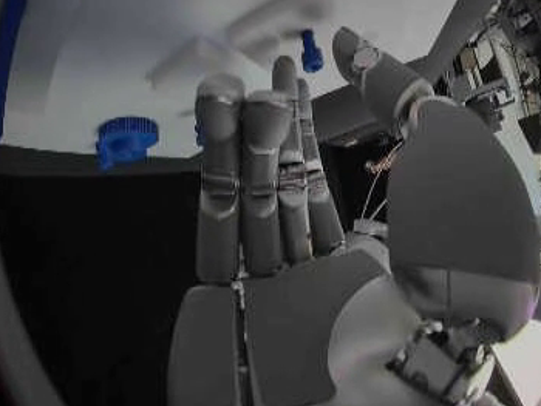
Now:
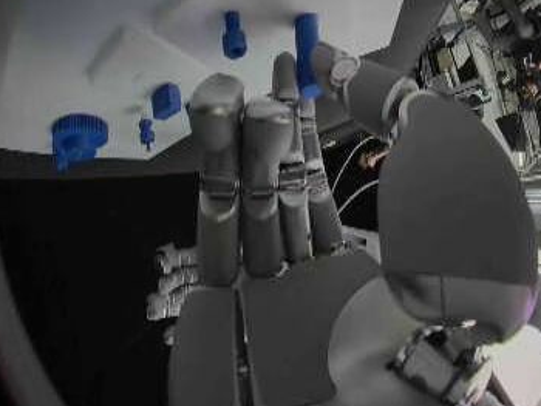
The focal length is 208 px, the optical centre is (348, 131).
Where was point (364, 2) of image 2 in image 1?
[415, 21]
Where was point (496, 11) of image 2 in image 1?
[519, 9]
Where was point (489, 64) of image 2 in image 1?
[511, 64]
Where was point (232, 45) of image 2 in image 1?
[311, 62]
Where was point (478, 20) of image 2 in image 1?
[501, 19]
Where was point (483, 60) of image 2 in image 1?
[505, 60]
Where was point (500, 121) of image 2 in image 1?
[522, 122]
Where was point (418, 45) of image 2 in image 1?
[451, 52]
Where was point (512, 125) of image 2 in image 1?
[534, 127]
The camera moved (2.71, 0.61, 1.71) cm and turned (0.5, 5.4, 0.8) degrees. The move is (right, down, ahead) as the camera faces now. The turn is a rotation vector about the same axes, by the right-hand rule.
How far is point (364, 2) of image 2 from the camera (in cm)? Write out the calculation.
In image 1: (415, 21)
Lens distortion: too large to triangulate
Depth by eye ≈ 14.5 cm
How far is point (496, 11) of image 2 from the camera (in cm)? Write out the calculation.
In image 1: (519, 9)
Lens distortion: too large to triangulate
Depth by eye ≈ 180.5 cm
